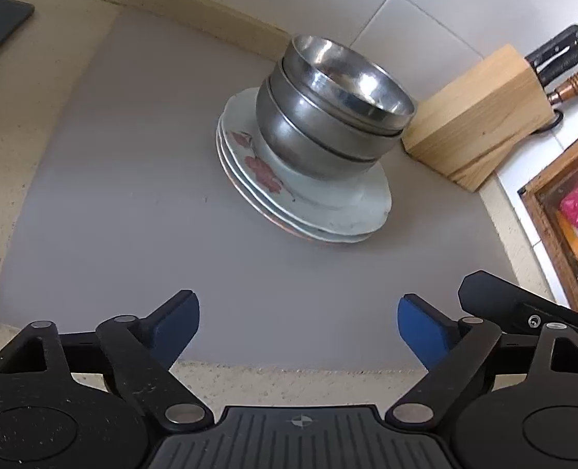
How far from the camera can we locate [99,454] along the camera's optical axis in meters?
0.05

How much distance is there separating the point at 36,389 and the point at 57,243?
0.559ft

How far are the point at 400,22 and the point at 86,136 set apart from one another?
41.5 centimetres

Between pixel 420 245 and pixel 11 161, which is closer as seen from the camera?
pixel 11 161

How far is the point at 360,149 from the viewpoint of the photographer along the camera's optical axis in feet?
0.91

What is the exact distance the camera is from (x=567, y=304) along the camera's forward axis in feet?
1.39

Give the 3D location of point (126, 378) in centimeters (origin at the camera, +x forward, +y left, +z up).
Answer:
(7.1, 3.4, -3.0)

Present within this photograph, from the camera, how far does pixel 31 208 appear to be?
20.3cm

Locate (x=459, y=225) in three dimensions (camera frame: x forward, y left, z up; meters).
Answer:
(0.479, -0.228, 0.009)

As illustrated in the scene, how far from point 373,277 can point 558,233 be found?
1.182 ft

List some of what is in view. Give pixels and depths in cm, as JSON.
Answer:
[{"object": "wooden knife block", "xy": [483, 120], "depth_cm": 45.7}, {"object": "grey mat", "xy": [137, 223], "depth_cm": 24.3}]

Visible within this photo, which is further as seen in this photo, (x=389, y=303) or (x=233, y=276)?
(x=389, y=303)

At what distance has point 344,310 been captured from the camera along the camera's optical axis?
0.30 meters

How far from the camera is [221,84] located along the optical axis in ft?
1.22

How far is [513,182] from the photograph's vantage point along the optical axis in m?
0.55

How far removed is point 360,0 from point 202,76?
0.23 metres

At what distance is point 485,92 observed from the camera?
1.411ft

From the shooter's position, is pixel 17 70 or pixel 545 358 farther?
pixel 17 70
